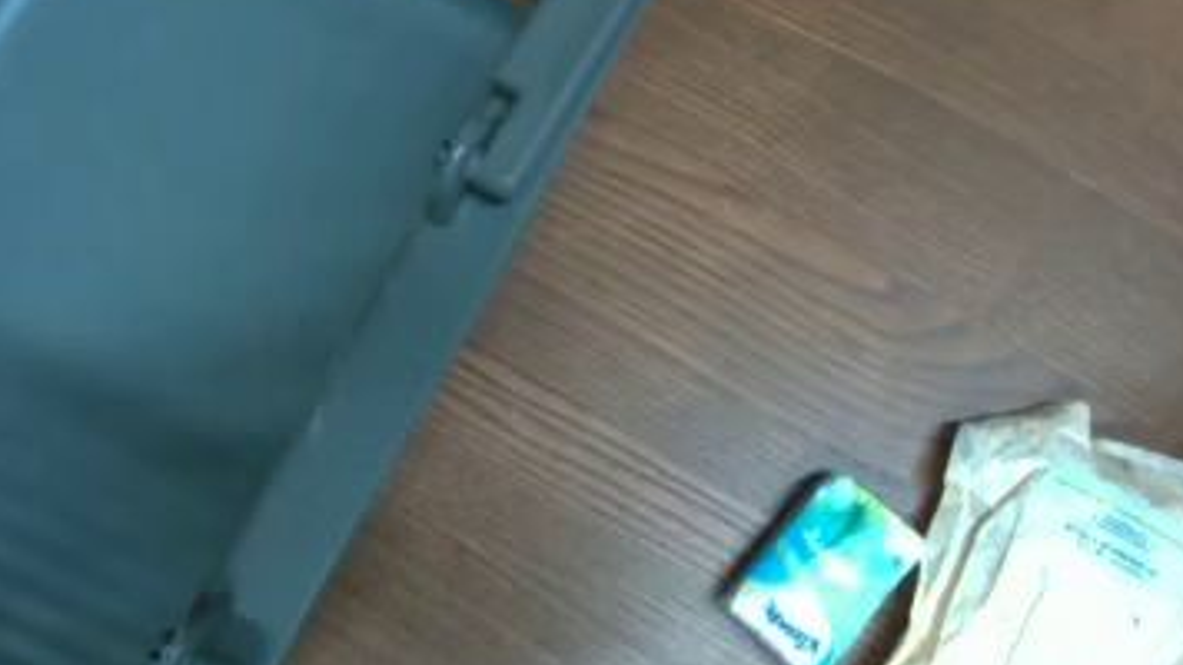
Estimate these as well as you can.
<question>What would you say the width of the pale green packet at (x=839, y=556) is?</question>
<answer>2.0 inches</answer>
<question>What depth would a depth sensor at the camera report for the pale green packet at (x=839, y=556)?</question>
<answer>17.3 inches</answer>
